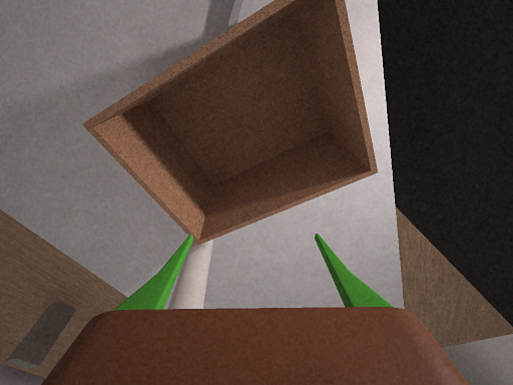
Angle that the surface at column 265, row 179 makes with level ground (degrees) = 90
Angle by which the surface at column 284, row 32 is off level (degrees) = 0
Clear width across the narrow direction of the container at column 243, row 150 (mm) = 225
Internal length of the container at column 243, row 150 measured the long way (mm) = 303
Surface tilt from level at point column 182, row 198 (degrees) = 90
